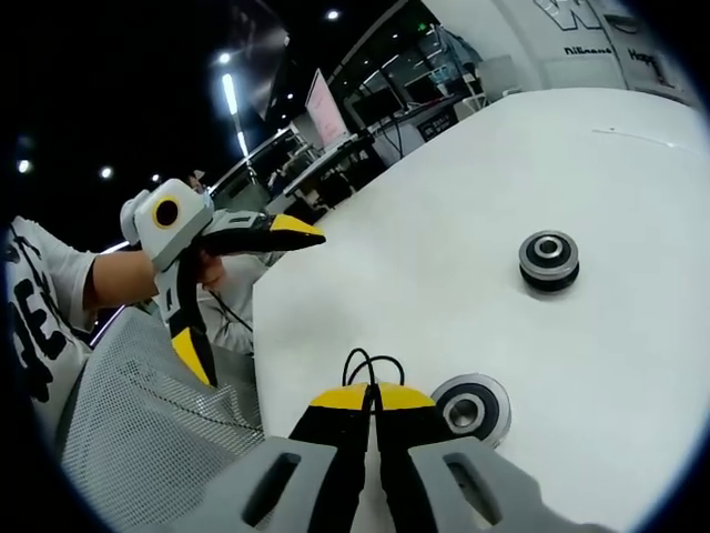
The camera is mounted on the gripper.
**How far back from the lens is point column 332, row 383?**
16.1 centimetres

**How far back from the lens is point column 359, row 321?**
19.8 centimetres

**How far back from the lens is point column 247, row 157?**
412.8 centimetres

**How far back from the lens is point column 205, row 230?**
18.9 centimetres

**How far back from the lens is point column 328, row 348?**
19.4 centimetres

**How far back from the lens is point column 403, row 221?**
28.7 centimetres

